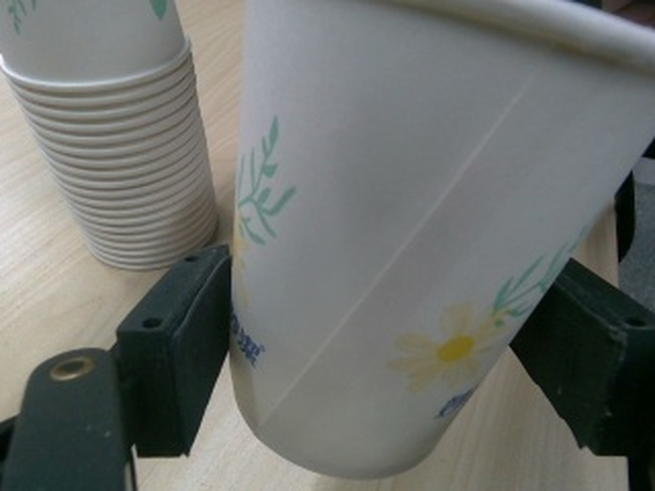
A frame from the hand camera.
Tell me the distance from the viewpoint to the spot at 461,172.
about 0.053 meters
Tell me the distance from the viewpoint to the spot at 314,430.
about 0.081 meters
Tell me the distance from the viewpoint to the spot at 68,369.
about 0.066 meters
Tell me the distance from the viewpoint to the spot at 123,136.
about 0.175 meters
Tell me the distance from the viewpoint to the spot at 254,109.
about 0.063 meters
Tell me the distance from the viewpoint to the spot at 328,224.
about 0.061 meters
